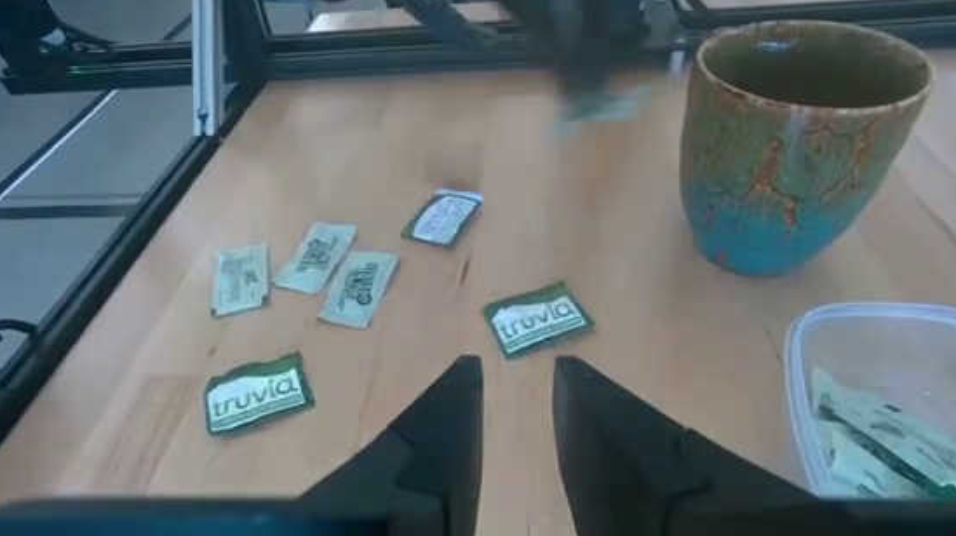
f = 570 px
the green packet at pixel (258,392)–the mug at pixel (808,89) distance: 33.2 centimeters
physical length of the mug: 13.0 centimeters
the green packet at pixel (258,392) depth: 29.0 centimeters
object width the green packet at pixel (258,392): 5.1 centimeters
